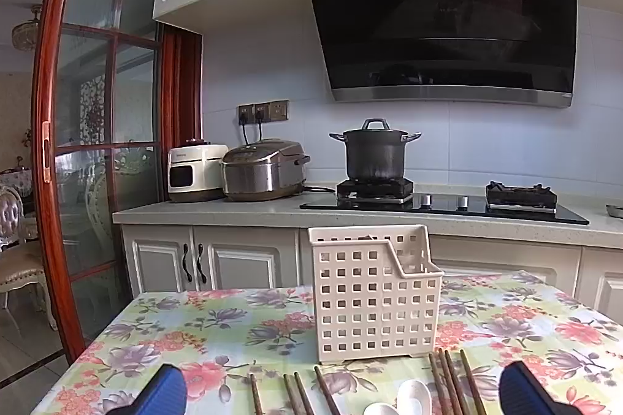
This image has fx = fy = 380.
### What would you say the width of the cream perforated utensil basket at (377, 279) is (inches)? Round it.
6 in

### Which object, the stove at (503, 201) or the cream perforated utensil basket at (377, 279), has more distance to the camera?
The stove

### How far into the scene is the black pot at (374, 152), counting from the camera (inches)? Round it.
44 in

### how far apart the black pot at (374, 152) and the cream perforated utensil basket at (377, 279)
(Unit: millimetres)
791 mm

